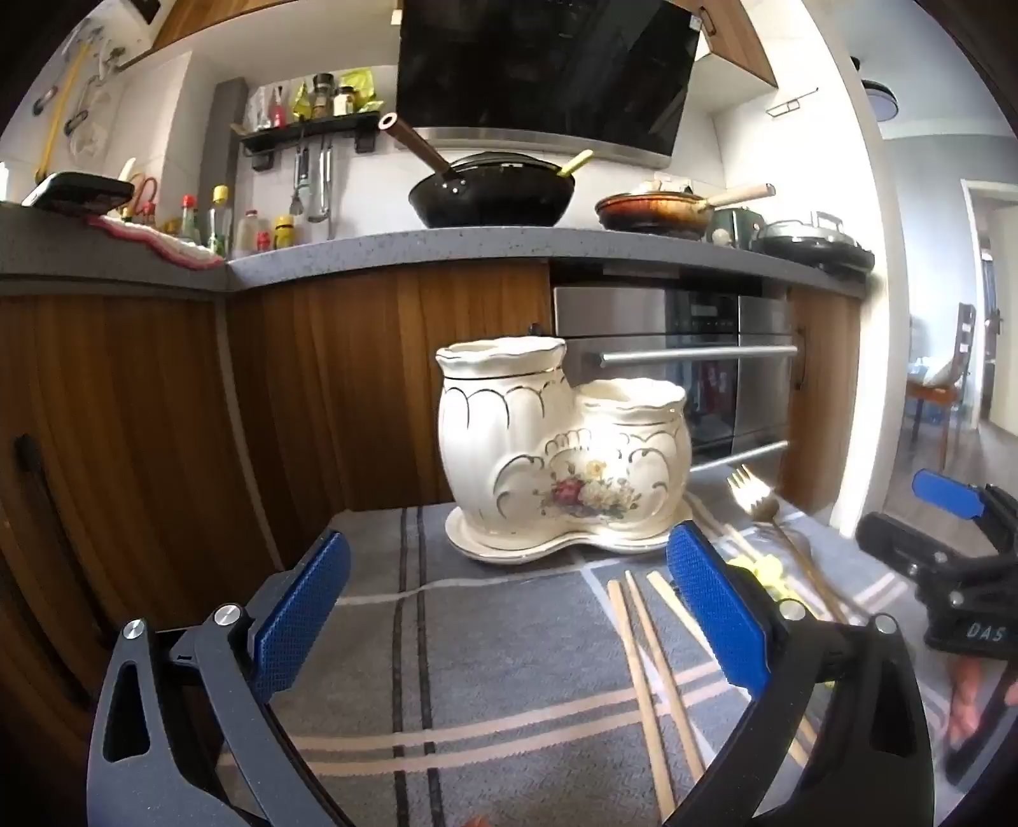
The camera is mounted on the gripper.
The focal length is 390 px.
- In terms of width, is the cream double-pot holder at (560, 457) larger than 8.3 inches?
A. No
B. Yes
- A
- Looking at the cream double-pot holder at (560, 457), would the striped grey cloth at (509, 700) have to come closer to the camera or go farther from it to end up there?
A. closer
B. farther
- B
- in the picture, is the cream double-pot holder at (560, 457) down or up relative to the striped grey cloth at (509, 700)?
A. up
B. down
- A
